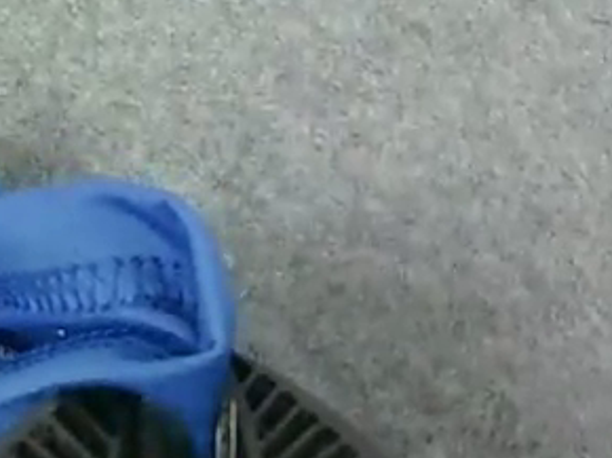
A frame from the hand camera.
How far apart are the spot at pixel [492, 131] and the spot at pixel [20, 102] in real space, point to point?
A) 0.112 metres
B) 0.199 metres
B) 0.199 metres
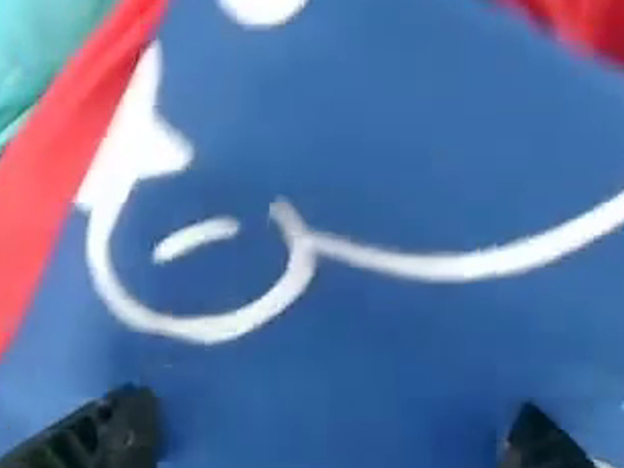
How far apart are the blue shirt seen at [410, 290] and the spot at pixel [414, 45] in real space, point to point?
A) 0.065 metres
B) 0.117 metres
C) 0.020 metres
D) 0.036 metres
D) 0.036 metres
